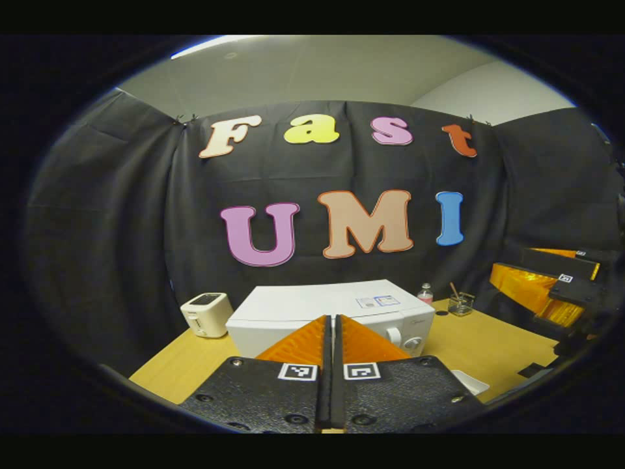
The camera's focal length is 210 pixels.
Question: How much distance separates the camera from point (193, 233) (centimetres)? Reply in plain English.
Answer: 76.1 centimeters, roughly.

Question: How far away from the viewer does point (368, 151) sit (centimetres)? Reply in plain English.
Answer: 77.9 centimeters or so.

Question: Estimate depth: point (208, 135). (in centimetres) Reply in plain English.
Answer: 74.5 centimeters.

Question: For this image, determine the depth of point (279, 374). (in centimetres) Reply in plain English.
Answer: I'd estimate 6.3 centimeters.

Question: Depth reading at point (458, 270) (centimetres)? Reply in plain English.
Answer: The camera is 74.6 centimeters from point (458, 270).

